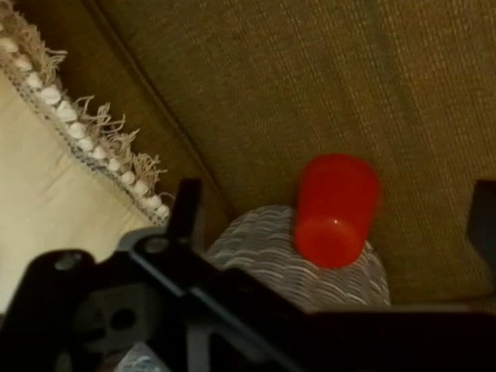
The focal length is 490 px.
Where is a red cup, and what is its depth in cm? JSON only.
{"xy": [341, 189], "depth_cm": 43.0}
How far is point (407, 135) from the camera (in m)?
0.43
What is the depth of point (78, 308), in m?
0.10
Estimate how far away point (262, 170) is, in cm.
50.0
